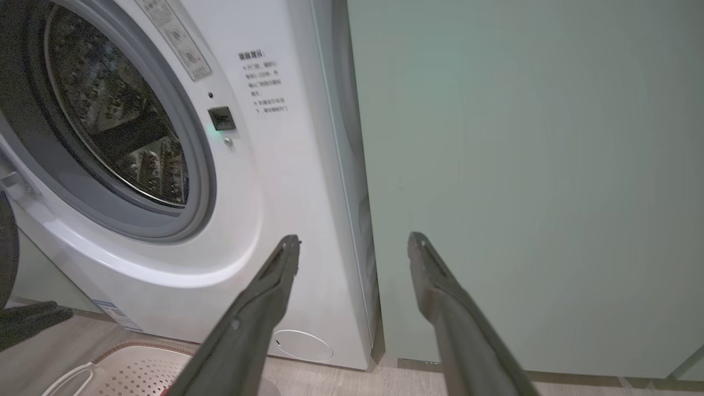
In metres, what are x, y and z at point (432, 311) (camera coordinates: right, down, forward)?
(0.024, 0.033, 0.080)

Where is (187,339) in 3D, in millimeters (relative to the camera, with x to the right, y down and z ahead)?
(-353, 297, 566)

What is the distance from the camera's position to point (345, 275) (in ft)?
1.107

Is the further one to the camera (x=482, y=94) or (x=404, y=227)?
(x=404, y=227)

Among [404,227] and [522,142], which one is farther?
[404,227]

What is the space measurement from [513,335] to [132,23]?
1.794 feet

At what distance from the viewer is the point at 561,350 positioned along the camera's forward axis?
357mm

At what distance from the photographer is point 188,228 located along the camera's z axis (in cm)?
37.1

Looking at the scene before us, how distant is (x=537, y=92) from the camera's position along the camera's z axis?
0.619 ft

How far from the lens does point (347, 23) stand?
0.192 meters

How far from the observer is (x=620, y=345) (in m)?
0.331

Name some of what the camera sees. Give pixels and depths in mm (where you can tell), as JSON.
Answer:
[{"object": "drum", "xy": [121, 126], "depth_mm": 540}, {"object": "washing machine door", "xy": [4, 248]}]

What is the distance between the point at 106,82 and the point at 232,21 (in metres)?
0.524

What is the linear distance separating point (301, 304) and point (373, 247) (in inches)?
5.92

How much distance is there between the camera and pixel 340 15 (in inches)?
7.49

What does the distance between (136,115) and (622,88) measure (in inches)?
30.64

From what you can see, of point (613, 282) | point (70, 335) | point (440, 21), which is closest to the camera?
point (440, 21)

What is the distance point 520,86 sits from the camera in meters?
0.188
